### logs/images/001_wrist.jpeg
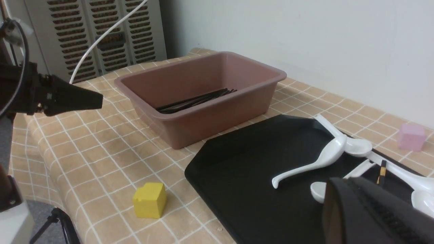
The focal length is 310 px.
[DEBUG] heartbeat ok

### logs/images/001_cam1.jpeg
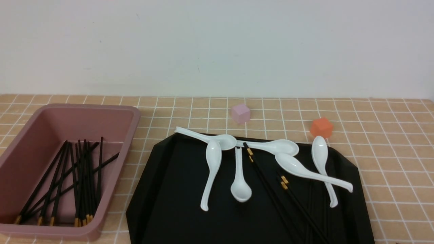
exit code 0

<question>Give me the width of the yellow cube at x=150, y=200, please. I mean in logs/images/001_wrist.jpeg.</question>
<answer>The physical width of the yellow cube at x=150, y=200 comes out to 1.9 inches.</answer>
